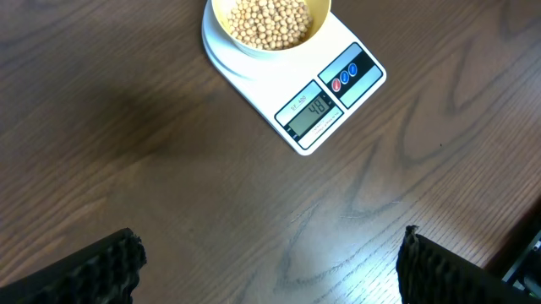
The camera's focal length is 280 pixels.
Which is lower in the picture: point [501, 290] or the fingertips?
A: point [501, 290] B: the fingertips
A
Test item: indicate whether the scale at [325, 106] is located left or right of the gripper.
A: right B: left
A
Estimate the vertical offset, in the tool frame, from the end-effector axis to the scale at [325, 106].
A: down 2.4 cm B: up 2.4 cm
A
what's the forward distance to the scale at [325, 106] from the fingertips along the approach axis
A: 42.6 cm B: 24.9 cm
B
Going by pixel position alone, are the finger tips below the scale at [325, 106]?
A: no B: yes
B
